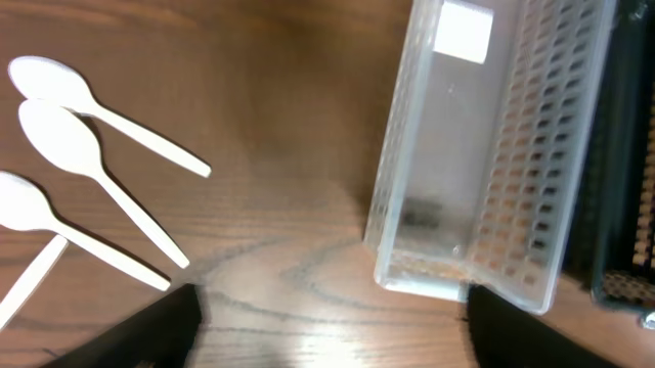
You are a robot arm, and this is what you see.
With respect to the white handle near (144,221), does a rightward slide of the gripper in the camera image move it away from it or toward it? Away from it.
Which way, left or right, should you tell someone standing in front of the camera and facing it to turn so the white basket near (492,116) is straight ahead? Left.
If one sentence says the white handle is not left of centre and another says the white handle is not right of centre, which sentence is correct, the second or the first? The second.
